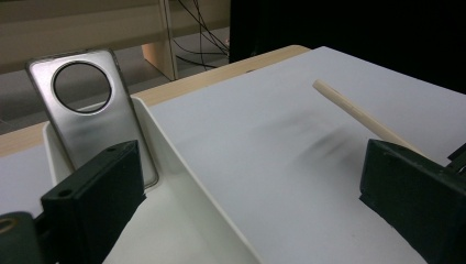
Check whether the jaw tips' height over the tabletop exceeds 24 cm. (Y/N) N
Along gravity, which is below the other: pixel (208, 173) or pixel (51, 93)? It's pixel (208, 173).
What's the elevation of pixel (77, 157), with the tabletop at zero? It's 6.2 cm up.
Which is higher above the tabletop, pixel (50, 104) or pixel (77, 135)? Pixel (50, 104) is higher.
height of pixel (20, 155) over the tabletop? Its height is 0.0 cm.
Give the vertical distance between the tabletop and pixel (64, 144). It's 7.6 cm up.
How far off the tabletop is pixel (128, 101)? Its height is 9.5 cm.
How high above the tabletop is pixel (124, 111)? It's 8.6 cm up.
